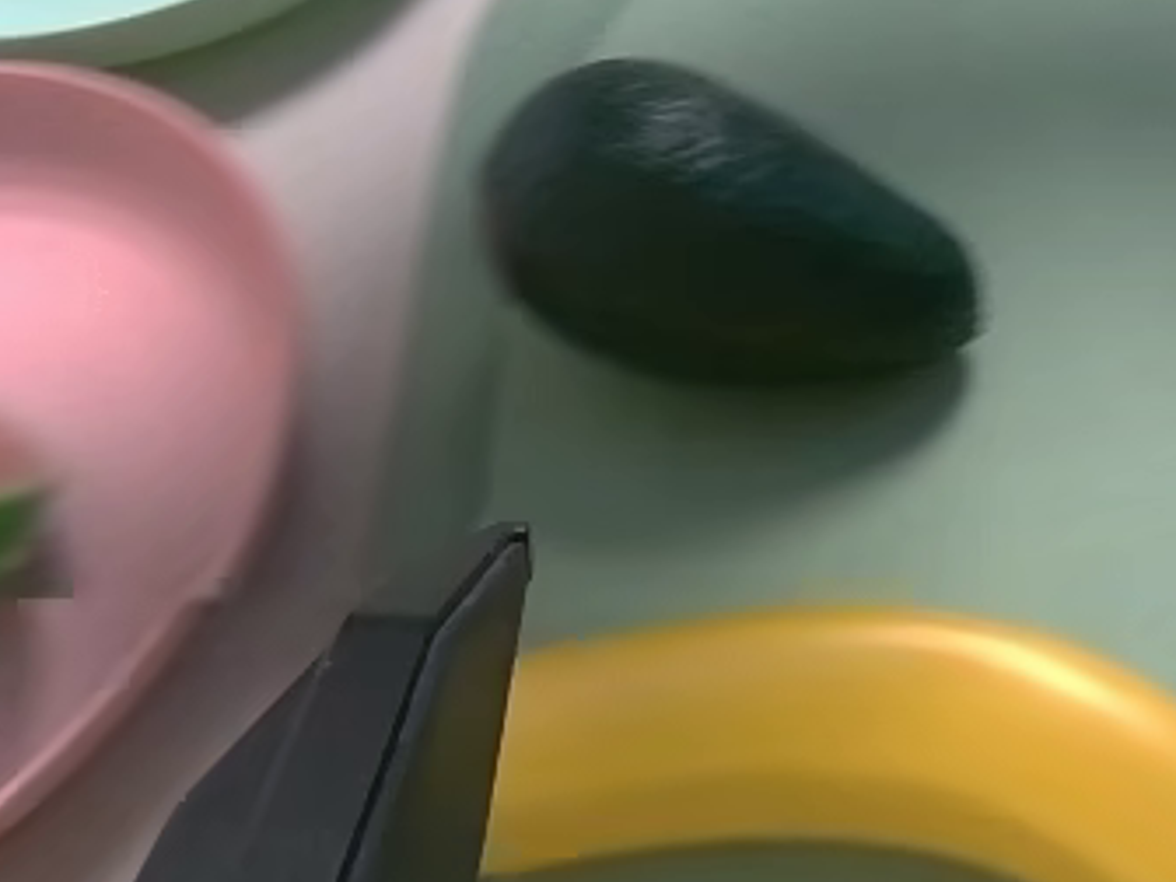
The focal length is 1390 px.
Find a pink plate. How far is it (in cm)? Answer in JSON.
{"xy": [36, 239], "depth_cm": 29.2}
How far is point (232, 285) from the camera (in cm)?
27.4
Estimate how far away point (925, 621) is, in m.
0.199
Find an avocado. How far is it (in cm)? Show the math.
Pixel: (673, 222)
Edge pixels: (497, 138), (938, 358)
Apparent size = √((938 - 497)² + (358 - 138)²) = 493 px
Physical size ≈ 8.5 cm
Distance from the camera = focal length × physical size / apparent size = 1390 × 8.5 / 493 = 24.0 cm
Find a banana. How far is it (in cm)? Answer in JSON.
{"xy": [985, 747], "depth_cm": 18.9}
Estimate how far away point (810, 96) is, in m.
0.303
